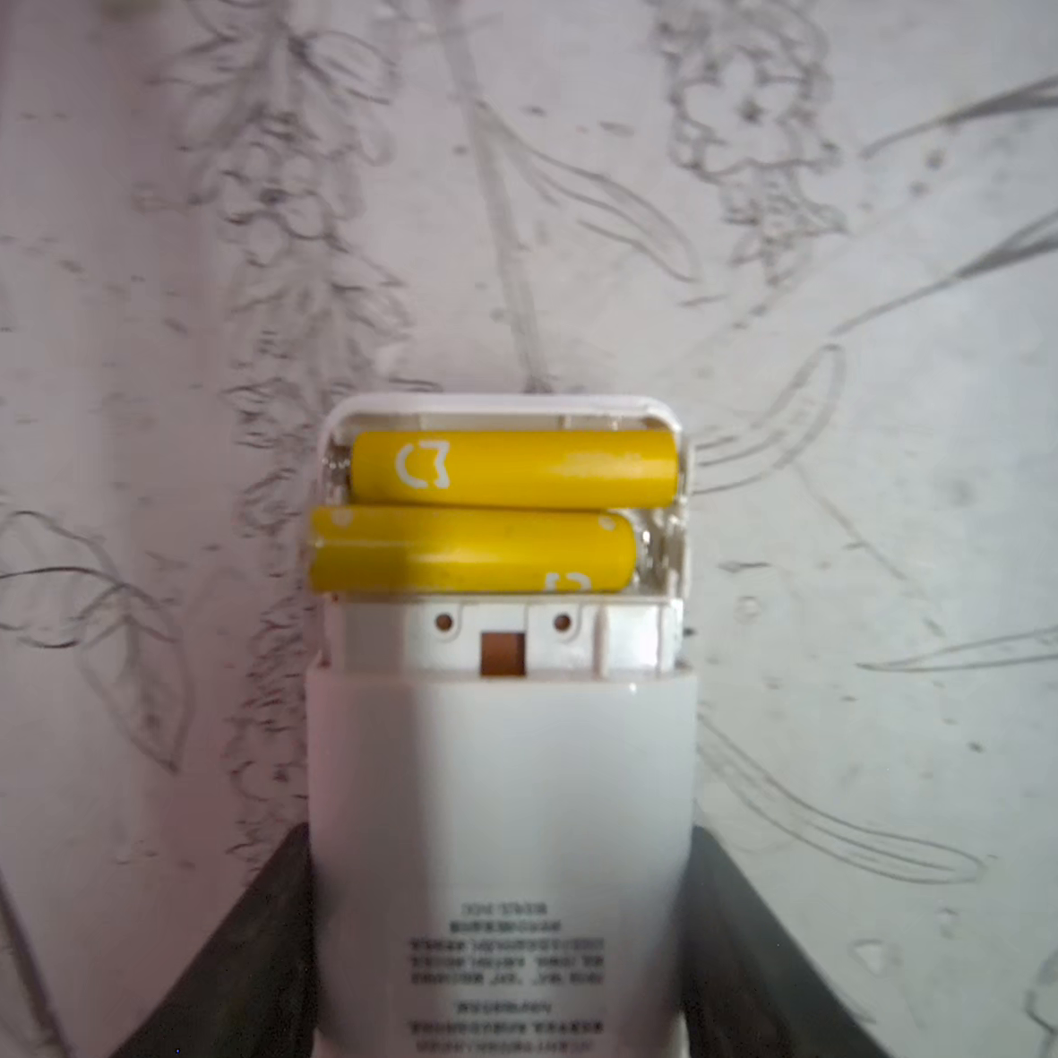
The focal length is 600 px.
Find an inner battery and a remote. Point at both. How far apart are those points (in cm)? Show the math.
Inner battery: pixel (472, 562), depth ~ 7.8 cm
Remote: pixel (502, 812), depth ~ 7.9 cm
Gap in the image plane ~ 3.1 cm
Depth gap = 7.9 - 7.8 = 0.1 cm
Distance = sqrt(gap in the image plane**2 + depth gap**2) = sqrt(3.1**2 + 0.1**2) = 3.1 cm
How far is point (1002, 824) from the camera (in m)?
0.103
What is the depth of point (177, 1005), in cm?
6.2
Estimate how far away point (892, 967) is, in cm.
11.0
